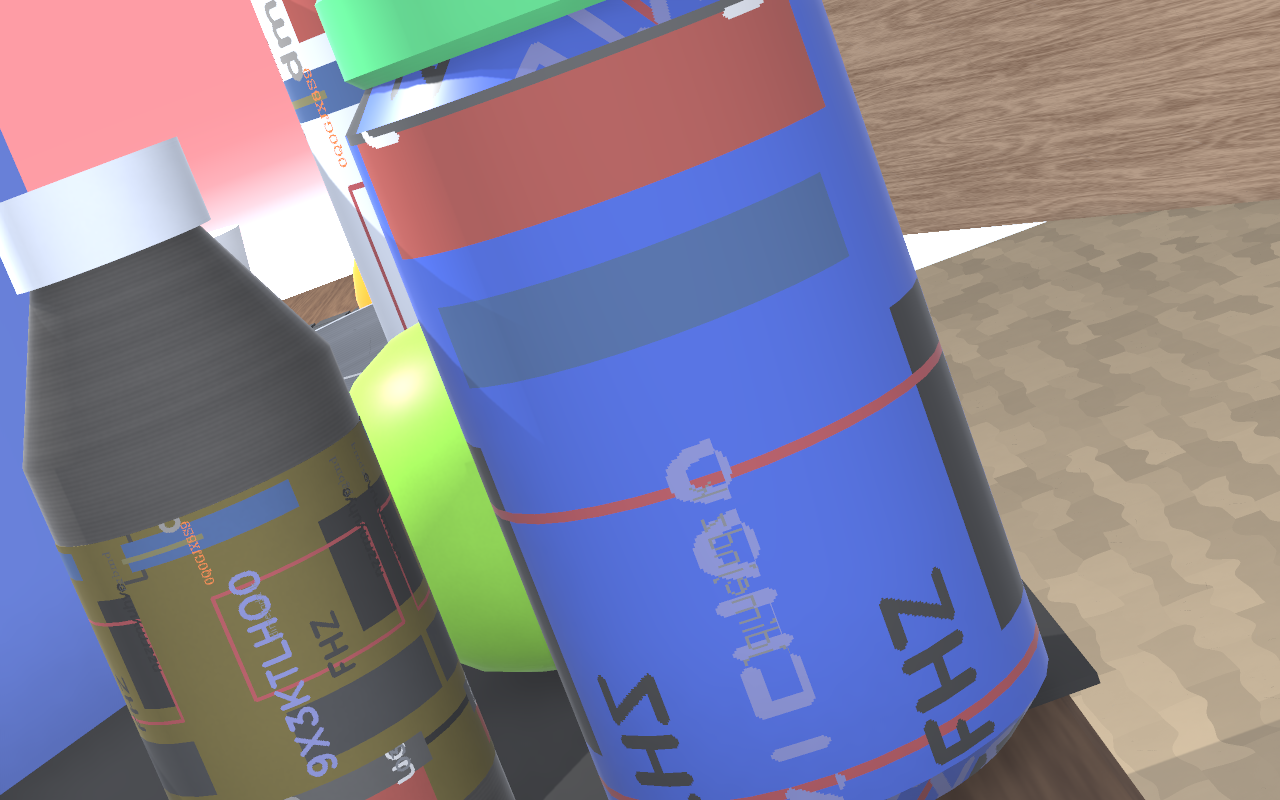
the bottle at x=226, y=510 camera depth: 28 cm.
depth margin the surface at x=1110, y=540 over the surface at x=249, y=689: 242 cm.
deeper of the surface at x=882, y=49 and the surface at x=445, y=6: The surface at x=882, y=49.
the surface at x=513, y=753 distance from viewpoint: 36 cm.
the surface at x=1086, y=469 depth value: 303 cm.
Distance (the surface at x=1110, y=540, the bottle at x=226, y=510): 253 cm.
